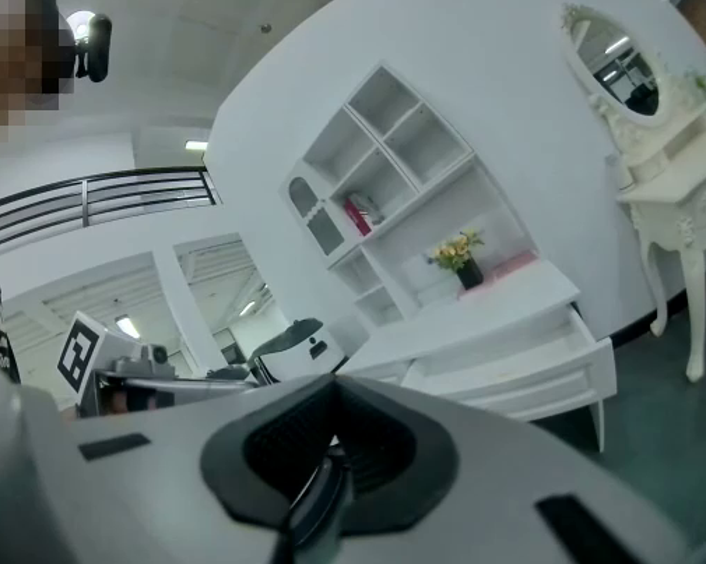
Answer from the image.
The open drawer at (x=519, y=358) is how far from the camera?
0.54 meters
Measure how much further back the spot at (x=169, y=214) is relative to the spot at (x=394, y=349).
0.85 meters
How far from the camera would you say the spot at (x=204, y=105) is?
2.74 meters
Which is more close to camera, the spot at (x=351, y=193) or the spot at (x=239, y=94)?
the spot at (x=351, y=193)
depth from camera for the spot at (x=411, y=412)
0.08 meters
Please tell me the depth of the spot at (x=257, y=325) as seen from the camera.
6.17 meters
